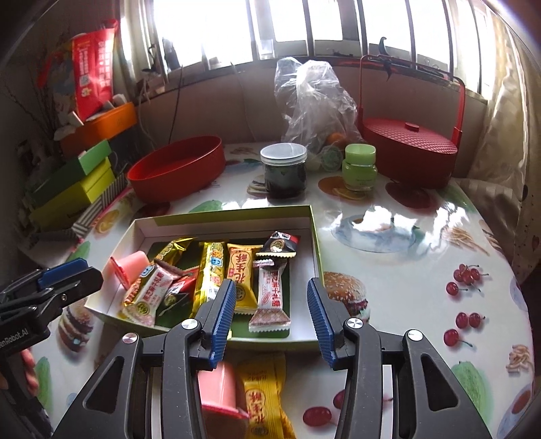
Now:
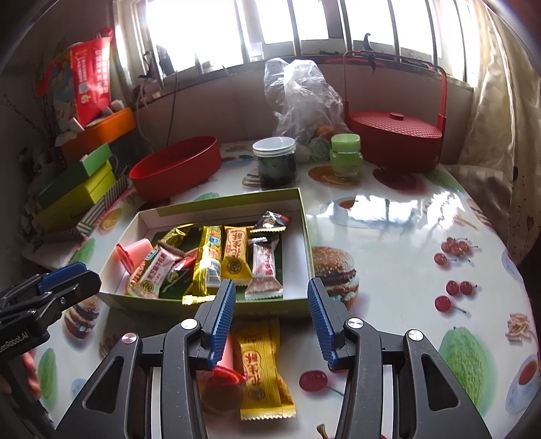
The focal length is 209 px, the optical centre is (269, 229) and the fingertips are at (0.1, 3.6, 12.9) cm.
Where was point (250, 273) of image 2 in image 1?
[254, 302]
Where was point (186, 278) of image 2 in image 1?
[185, 302]
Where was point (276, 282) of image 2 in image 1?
[283, 314]
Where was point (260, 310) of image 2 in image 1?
[265, 346]
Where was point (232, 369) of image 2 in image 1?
[235, 406]
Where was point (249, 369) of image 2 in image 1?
[252, 408]
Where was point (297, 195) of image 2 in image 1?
[308, 213]
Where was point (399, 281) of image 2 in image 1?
[411, 313]
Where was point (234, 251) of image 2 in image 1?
[237, 275]
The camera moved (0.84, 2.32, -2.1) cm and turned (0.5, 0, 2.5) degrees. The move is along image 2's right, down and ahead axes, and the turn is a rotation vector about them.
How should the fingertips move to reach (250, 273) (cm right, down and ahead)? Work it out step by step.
Match in image 1: (254, 302)
Lens distortion: small
Without the rotation = (254, 302) rotated by (-0.5, 0, -2.5) degrees = (257, 305)
Disparity in y = 305 − 273 = 32 px
Pixels from centre = 305 − 229 = 76 px
Depth = (focal length × move down − pixels from centre × move ahead) / disparity = (209 × 2.32 − 76 × (-2.1)) / 32 = (484.88 − (-159.6)) / 32 = 644.48 / 32 = 20.1 cm
Right of the camera ≈ -2.0 cm
Down from the camera ≈ 4.3 cm
Offset = (right, down, depth) − fingertips = (-2.0, 4.3, 20.1) − (0.1, 3.6, 12.9) = (-2.1, 0.7, 7.2) cm
Between the fingers? no
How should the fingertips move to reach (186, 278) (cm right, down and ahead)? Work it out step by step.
Match in image 1: (185, 302)
Lens distortion: too large to triangulate
Depth by eye ≈ 19.6 cm
Right of the camera ≈ -8.4 cm
Down from the camera ≈ 5.0 cm
Offset = (right, down, depth) − fingertips = (-8.4, 5.0, 19.6) − (0.1, 3.6, 12.9) = (-8.5, 1.4, 6.7) cm
Between the fingers? no
